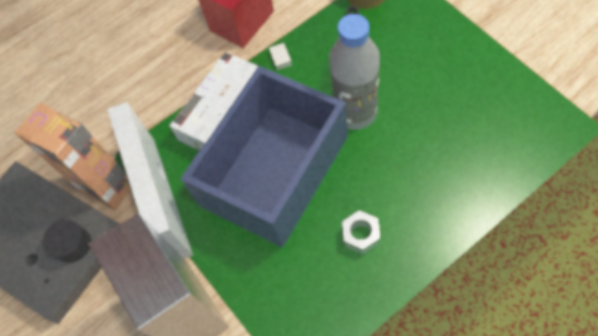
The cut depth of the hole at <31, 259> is 16 mm.
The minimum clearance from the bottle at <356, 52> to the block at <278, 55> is 82 mm.
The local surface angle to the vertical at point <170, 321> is 0°.
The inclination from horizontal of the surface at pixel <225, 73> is 0°.
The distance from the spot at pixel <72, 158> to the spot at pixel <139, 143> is 70 mm.
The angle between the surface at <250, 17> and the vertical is 0°.
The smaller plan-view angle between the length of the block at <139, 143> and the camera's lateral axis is 69°.
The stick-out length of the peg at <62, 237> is 23 mm.
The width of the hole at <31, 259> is 14 mm.
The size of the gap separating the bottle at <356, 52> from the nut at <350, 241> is 116 mm.
